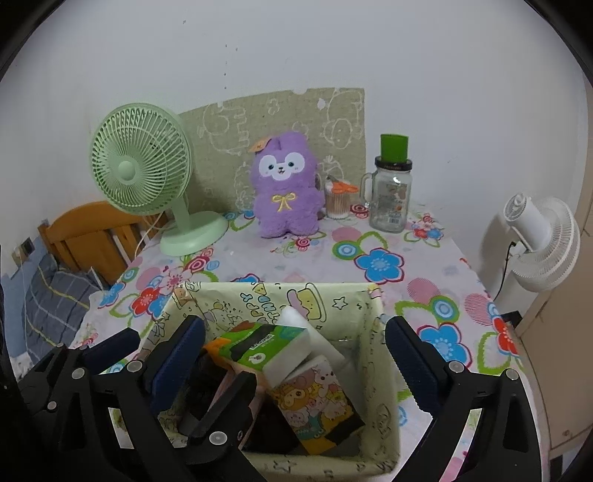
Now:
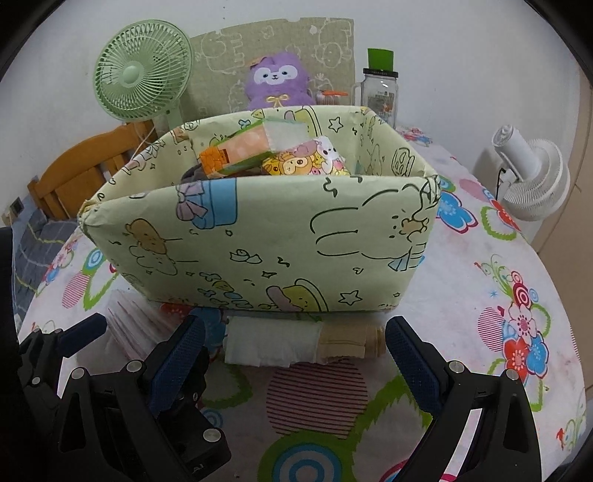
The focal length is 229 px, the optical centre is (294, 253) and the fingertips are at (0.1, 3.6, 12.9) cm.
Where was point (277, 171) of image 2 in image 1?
[278, 399]
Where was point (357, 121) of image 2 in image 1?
[362, 299]
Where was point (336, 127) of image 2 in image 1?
[340, 306]
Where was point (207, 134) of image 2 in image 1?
[210, 298]
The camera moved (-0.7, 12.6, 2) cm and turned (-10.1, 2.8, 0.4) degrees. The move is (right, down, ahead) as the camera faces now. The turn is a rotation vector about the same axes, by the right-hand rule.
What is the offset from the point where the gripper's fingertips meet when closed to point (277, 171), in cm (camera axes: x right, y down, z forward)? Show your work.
Same point in image 1: (278, 399)
Lens distortion: too large to triangulate
Estimated depth ≈ 12.9 cm
Right of the camera ≈ -1.0 cm
Down from the camera ≈ -4.9 cm
From the fingertips = (right, down, depth) − fingertips = (-1.0, -4.9, 12.9) − (0.1, 3.6, 12.9) = (-1.1, -8.5, 0.0) cm
Would the fingertips close on that exact spot? no
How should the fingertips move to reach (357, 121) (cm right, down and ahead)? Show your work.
Same point in image 1: (362, 299)
Lens distortion: too large to triangulate
Estimated depth ≈ 17.9 cm
Right of the camera ≈ 5.7 cm
Down from the camera ≈ -12.2 cm
From the fingertips = (right, down, depth) − fingertips = (5.7, -12.2, 17.9) − (0.1, 3.6, 12.9) = (5.6, -15.8, 5.0) cm
Would the fingertips close on that exact spot? no
